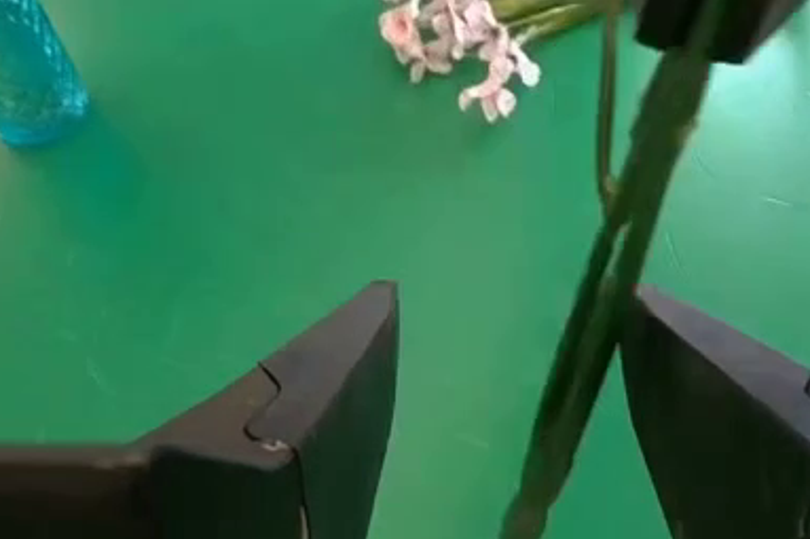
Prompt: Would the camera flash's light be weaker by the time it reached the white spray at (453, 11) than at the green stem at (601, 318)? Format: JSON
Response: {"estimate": "yes"}

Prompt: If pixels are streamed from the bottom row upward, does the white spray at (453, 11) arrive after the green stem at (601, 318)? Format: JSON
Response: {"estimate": "yes"}

